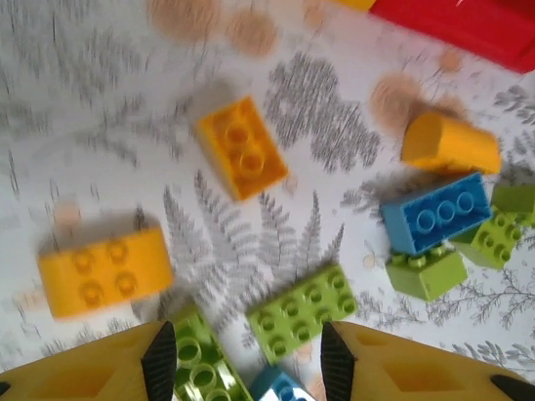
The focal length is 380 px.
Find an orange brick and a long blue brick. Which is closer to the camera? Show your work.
Orange brick: pixel (240, 161), depth: about 19.7 cm
Long blue brick: pixel (435, 212), depth: about 23.0 cm
Comparison: 19.7 < 23.0
Answer: orange brick
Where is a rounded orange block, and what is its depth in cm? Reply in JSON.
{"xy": [104, 271], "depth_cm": 18.2}
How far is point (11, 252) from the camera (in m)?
0.19
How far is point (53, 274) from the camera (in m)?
0.18
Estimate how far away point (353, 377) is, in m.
0.07
